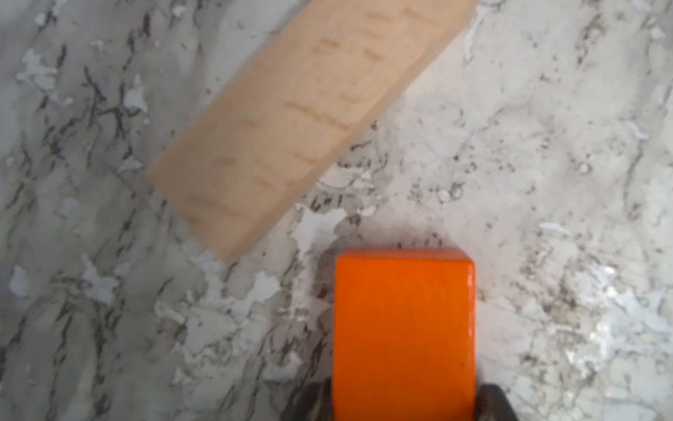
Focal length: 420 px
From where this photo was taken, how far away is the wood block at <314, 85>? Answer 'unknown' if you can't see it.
Its depth is about 90 mm.
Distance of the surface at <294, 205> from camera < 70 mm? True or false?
false
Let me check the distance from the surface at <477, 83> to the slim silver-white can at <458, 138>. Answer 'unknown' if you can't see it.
unknown
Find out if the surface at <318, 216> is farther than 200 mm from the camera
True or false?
false
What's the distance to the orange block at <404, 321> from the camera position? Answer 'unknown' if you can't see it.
I'd say 84 mm.
